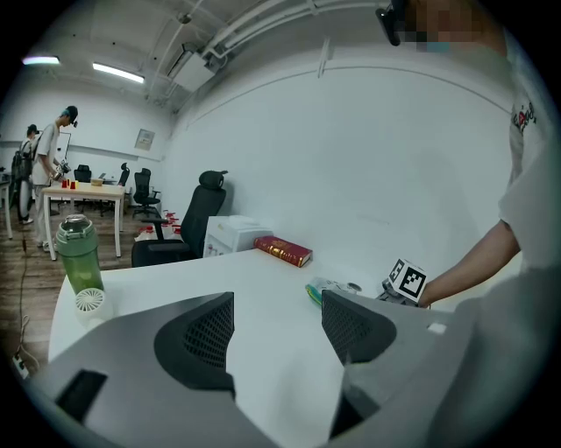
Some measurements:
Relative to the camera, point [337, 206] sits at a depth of 65.7 cm.
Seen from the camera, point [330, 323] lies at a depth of 7.7 cm.
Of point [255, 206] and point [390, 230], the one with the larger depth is point [255, 206].
